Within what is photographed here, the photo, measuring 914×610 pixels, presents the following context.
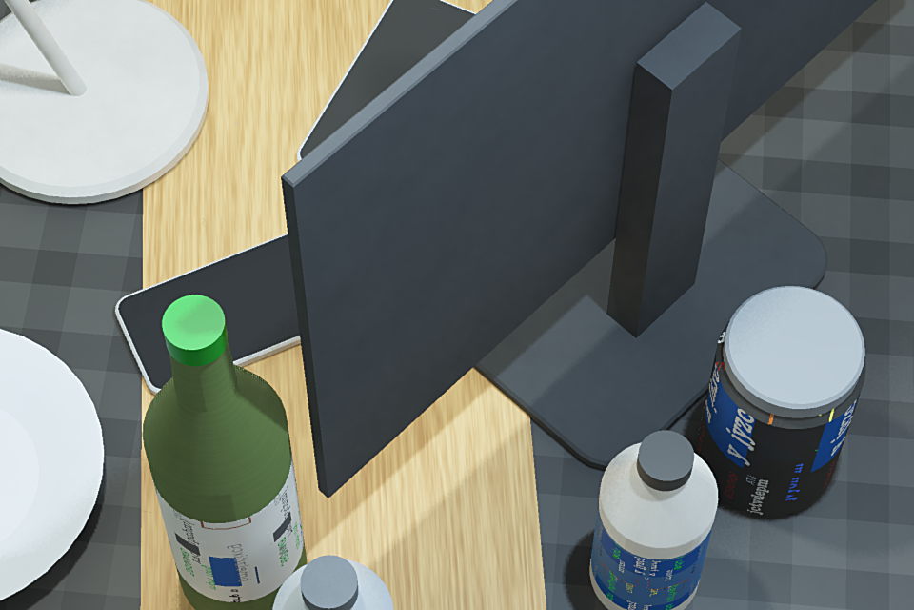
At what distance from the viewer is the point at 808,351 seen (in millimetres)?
1276

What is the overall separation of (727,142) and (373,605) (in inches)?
17.81

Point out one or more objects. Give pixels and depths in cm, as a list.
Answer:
- bottle [652,525]: 124.6 cm
- monitor [535,201]: 122.7 cm

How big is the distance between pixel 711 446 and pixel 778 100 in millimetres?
291

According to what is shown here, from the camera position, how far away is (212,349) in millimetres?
1102

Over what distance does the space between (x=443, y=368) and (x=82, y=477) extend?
0.801 ft

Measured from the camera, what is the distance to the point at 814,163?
1.507m

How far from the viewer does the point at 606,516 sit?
4.142 ft

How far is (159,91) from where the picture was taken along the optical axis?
59.51 inches

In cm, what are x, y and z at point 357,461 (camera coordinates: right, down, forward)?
(-5.5, 8.7, 127.7)

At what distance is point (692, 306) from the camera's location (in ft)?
4.730

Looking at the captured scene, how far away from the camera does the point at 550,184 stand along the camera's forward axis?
1228mm

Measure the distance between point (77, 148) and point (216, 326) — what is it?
1.391ft

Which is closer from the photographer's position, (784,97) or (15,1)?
(15,1)

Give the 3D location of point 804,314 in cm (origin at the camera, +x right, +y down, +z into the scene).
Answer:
(19.5, 0.5, 128.8)

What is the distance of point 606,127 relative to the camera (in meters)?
1.235

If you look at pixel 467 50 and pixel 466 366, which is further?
pixel 466 366

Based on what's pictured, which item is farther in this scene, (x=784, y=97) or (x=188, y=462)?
(x=784, y=97)
